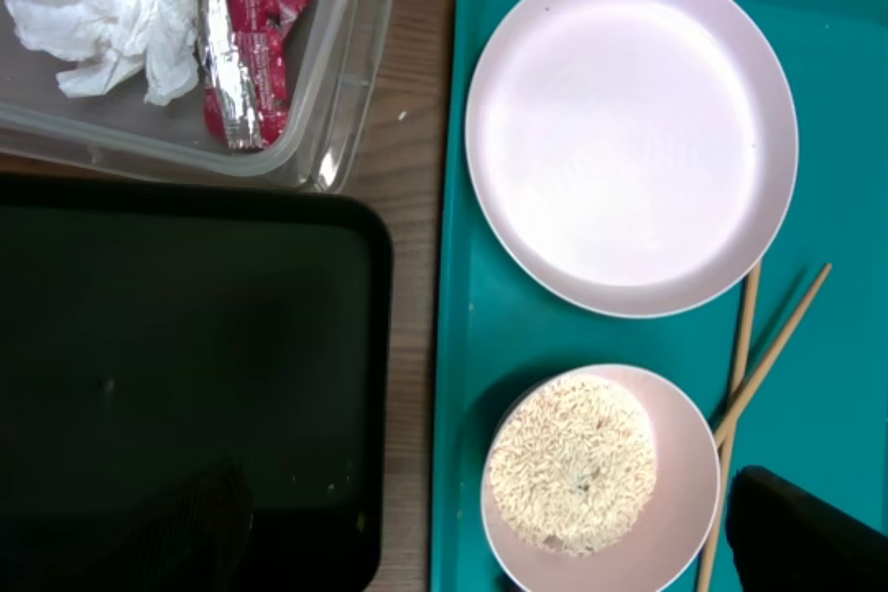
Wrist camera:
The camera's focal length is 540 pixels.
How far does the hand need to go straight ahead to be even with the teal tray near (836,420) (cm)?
19.2 cm.
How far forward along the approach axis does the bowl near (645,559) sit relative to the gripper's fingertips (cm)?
11.4 cm.
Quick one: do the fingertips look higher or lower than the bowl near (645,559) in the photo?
Higher.
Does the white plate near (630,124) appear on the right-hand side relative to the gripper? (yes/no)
Yes.
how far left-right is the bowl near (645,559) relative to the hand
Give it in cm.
Right 7.9 cm.
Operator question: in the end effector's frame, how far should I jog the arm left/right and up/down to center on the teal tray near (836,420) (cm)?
Right 21.5 cm / down 14.2 cm.
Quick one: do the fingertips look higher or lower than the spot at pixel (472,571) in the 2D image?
Higher.
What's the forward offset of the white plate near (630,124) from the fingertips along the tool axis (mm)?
236 mm.
